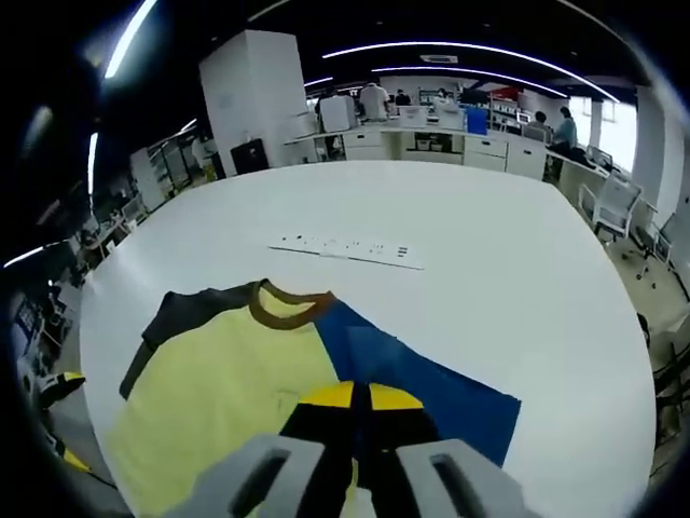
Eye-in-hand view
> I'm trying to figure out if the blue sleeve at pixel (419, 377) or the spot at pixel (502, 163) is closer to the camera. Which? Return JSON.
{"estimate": "blue sleeve at pixel (419, 377)"}
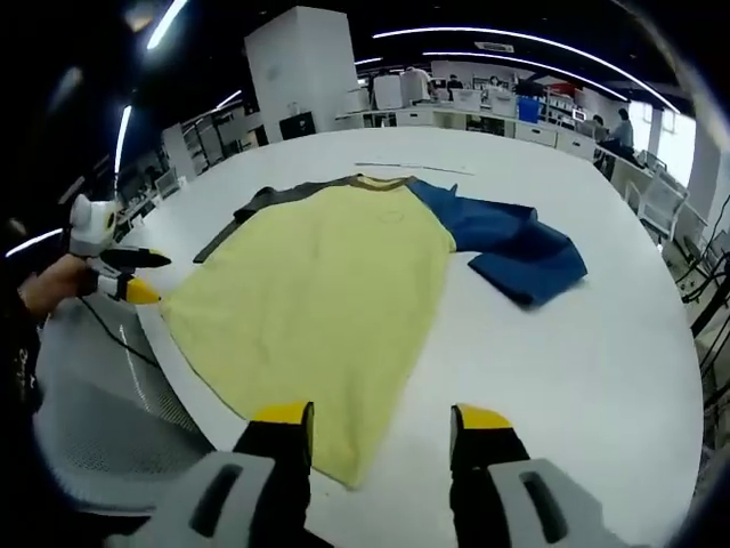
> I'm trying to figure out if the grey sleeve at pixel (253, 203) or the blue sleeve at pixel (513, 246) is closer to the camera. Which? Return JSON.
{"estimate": "blue sleeve"}
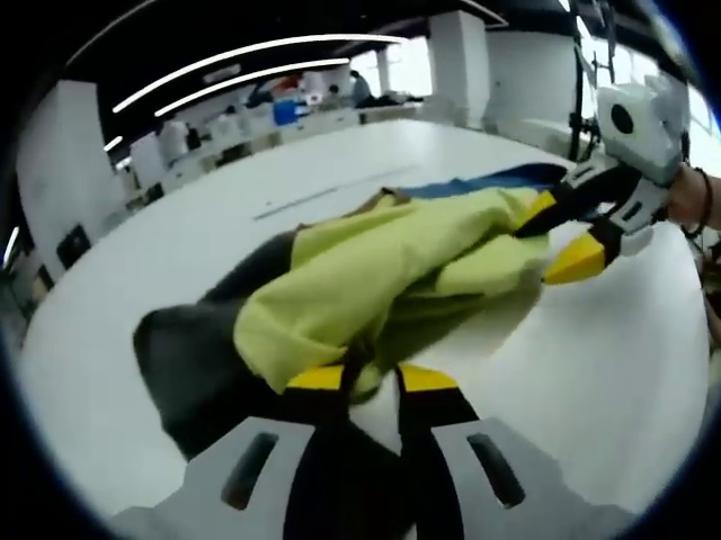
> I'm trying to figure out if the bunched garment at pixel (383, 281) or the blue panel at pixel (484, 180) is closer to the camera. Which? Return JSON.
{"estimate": "bunched garment"}
